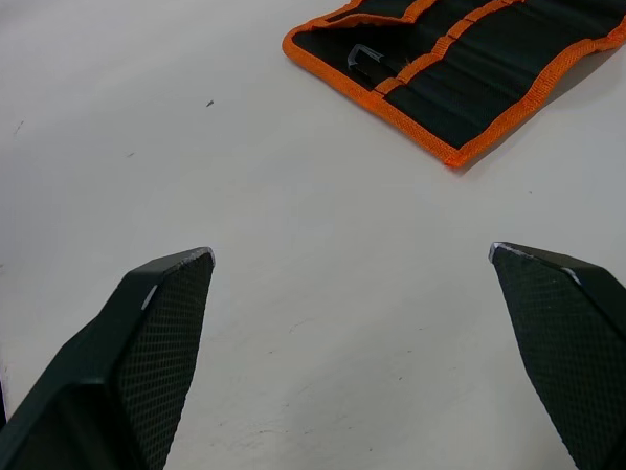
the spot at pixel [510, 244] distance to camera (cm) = 10
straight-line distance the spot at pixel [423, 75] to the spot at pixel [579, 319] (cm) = 20
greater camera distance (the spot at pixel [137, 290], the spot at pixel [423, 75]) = spot at pixel [423, 75]
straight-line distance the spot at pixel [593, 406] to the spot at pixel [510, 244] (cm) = 4
